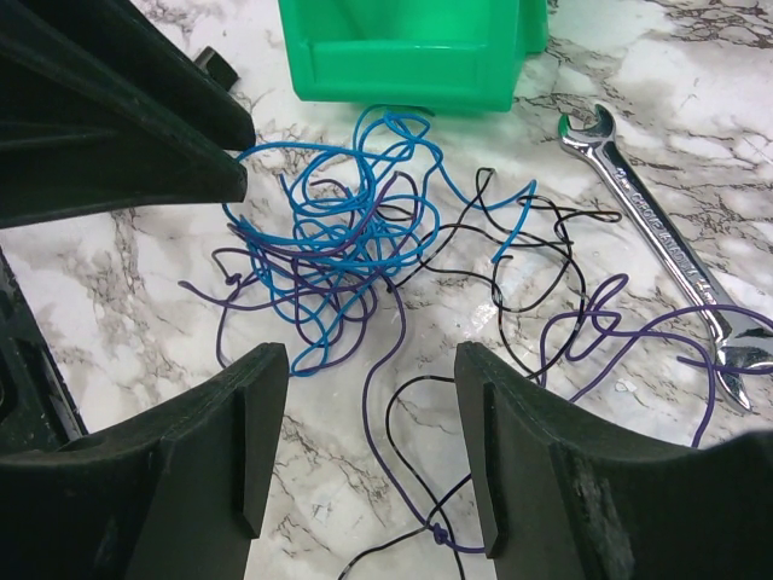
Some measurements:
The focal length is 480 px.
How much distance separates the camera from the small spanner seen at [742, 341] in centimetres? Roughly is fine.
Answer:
17
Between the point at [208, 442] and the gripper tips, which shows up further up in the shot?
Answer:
the gripper tips
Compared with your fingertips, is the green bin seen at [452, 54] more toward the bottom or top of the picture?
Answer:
top
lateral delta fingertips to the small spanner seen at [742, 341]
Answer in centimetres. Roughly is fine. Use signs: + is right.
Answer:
14
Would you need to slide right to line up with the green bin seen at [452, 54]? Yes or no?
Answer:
yes
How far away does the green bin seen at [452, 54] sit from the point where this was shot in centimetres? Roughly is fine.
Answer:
21
